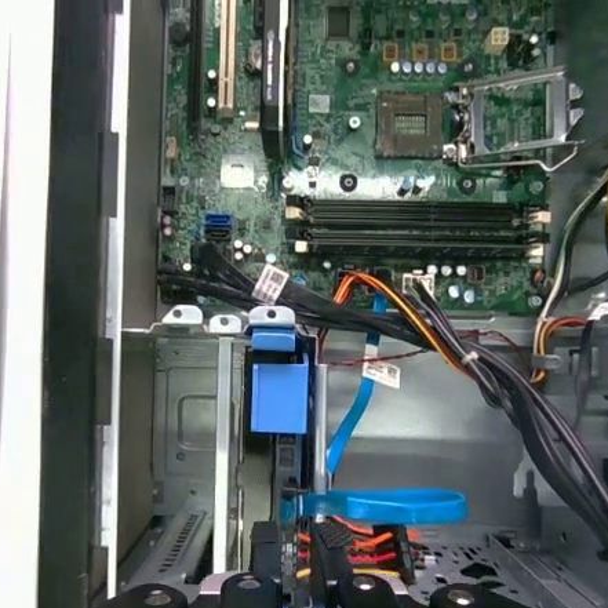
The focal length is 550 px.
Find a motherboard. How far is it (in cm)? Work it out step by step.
Position in the image: (342, 138)
Edge pixels: (162, 146), (537, 157)
Apparent size = sqrt((537 - 162)^2 + (157 - 146)^2) = 375 px
Physical size: about 23.9 cm
Depth = focal length * physical size / apparent size = 550 * 23.9 / 375 = 35.1 cm
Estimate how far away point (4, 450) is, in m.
0.38
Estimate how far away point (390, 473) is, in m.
0.37
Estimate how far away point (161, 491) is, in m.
0.36
